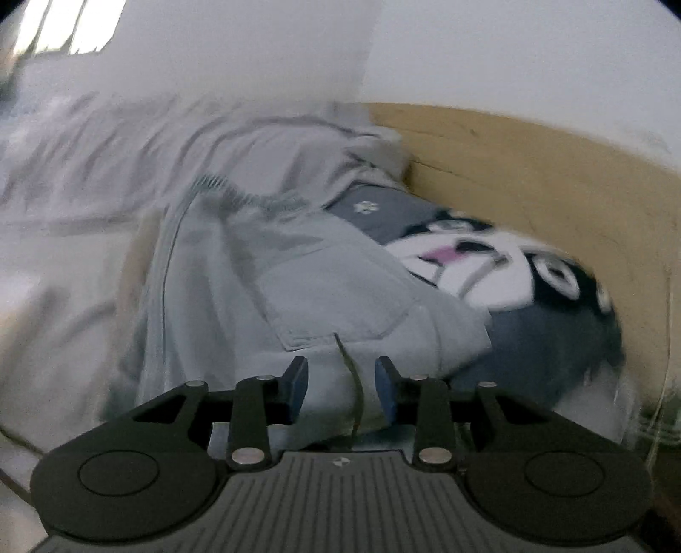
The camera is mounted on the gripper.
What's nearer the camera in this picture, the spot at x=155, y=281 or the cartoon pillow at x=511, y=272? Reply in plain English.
The spot at x=155, y=281 is closest.

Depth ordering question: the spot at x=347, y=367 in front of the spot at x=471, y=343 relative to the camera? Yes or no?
Yes

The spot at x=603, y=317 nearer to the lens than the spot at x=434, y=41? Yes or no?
Yes

